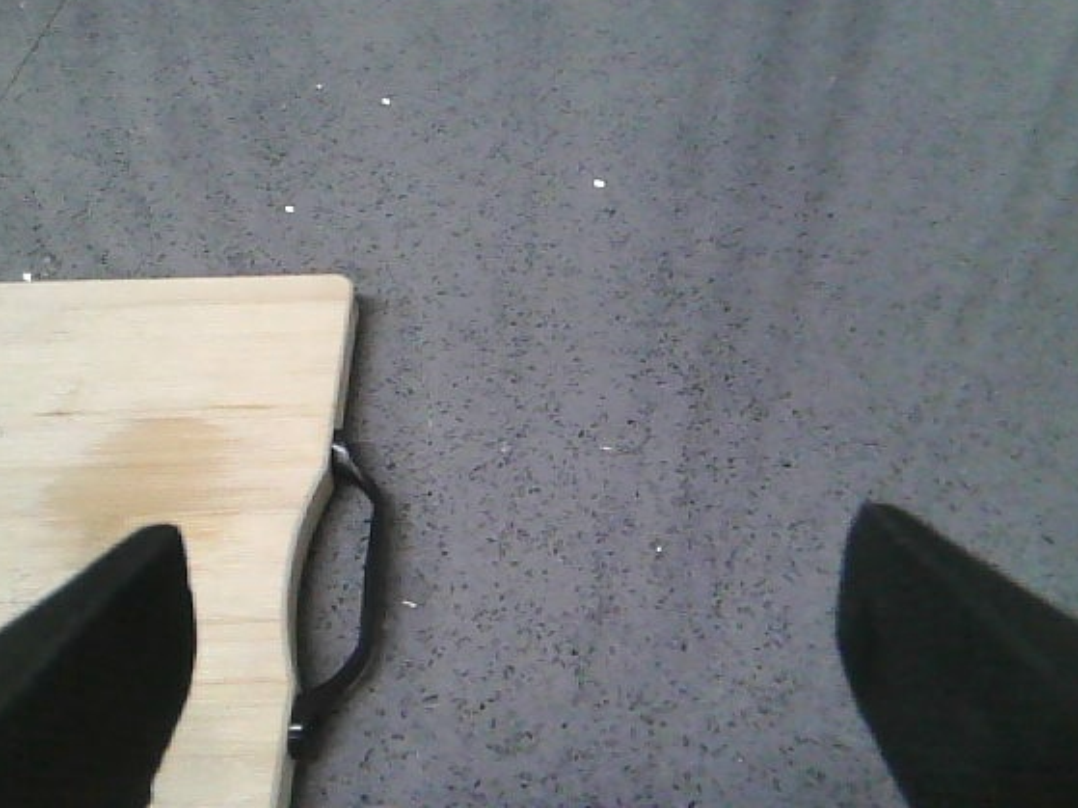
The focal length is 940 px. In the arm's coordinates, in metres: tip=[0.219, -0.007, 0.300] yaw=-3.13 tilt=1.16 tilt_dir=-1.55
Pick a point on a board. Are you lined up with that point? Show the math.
Board: at (78, 413)
Going straight down, the gripper lands: below the picture
Offset right in the picture ≈ -0.170 m
Offset up in the picture ≈ 0.173 m
Picture right, in the arm's axes = (cos(yaw), sin(yaw)) = (cos(-3.13), sin(-3.13)) = (-1.000, -0.012)
Picture up, in the arm's axes = (-sin(yaw), cos(yaw)) = (0.012, -1.000)
Move = offset right * picture right + offset up * picture up = -0.170 * (-1.000, -0.012) + 0.173 * (0.012, -1.000) = (0.172, -0.171) m
Goal = tip + move = (0.219, -0.007) + (0.172, -0.171) = (0.391, -0.178) m
Length of the move = sqrt(0.172^2 + (-0.171)^2) = 0.243 m
Lined up (within 0.02 m)? 0.243 >= 0.02, so no
